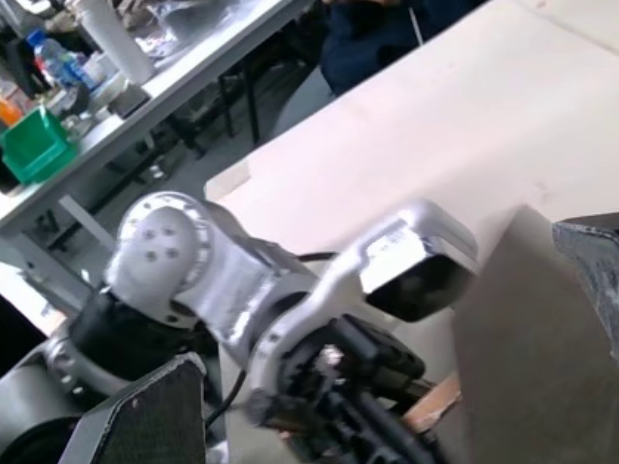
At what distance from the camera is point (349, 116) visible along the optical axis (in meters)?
0.629

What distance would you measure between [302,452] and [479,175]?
0.284 m

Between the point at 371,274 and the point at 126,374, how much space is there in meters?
0.194

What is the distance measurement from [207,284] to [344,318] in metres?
0.094

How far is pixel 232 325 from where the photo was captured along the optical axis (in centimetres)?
29.0

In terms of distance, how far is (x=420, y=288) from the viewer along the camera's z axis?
0.220 metres

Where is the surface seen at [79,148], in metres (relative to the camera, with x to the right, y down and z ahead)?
(-0.439, -0.158, 1.141)

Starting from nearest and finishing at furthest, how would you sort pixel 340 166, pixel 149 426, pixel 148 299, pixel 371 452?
pixel 149 426
pixel 371 452
pixel 148 299
pixel 340 166

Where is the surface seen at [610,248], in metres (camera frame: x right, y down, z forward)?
(0.042, 0.002, 0.080)

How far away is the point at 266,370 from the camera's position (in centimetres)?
24.5

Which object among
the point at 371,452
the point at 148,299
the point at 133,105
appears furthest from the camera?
the point at 133,105

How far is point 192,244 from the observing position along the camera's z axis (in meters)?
0.311

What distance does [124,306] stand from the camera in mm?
330

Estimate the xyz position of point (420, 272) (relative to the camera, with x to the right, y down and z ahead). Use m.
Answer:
(0.041, 0.015, 0.215)

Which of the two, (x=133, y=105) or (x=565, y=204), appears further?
(x=133, y=105)

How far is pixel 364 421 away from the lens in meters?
0.216

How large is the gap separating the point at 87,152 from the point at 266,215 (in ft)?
2.285

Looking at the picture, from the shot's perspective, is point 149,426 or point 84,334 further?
point 84,334

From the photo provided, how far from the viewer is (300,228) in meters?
0.512

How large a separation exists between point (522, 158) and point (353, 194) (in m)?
0.146

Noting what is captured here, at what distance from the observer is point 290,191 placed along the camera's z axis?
0.564m

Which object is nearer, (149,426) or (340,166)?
(149,426)

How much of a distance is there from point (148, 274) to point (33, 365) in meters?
0.121
